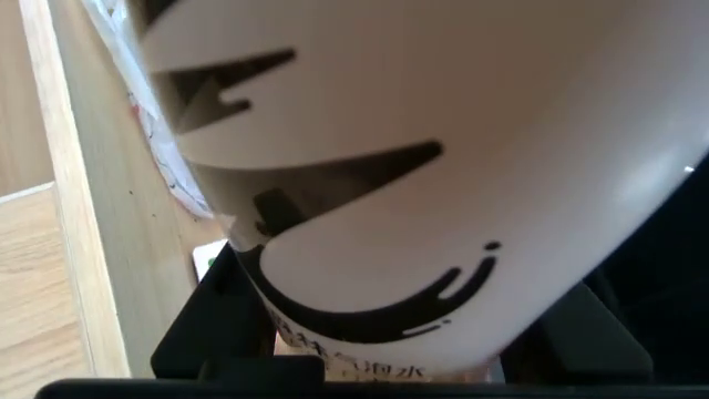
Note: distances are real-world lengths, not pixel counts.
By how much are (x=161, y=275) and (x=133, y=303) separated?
0.178 ft

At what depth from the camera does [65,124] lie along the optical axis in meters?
0.228

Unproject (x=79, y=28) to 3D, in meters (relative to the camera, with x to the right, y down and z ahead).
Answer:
(-0.209, -0.133, 0.278)

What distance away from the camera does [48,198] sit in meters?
0.220

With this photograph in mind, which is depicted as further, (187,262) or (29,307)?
(187,262)

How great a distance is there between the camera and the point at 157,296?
0.269 m

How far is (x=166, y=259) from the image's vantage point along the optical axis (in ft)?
0.999

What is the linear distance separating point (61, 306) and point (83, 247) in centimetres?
3.4

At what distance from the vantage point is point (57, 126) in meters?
0.226

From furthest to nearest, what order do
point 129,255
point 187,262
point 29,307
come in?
point 187,262 → point 129,255 → point 29,307

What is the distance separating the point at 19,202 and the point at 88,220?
1.67 inches

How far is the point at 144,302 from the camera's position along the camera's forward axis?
248mm

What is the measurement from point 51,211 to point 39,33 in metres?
0.120

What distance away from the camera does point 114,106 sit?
11.72 inches

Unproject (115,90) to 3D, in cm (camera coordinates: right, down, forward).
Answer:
(-20.2, -9.5, 31.0)

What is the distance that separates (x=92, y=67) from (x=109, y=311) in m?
0.190

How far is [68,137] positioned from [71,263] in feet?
0.257

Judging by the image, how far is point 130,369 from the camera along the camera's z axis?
0.207 m

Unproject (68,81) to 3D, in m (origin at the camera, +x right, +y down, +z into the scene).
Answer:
(-0.187, -0.079, 0.238)

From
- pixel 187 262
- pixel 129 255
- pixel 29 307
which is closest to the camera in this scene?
pixel 29 307

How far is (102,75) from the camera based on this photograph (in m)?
0.292

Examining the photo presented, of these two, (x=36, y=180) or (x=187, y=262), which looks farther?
(x=187, y=262)
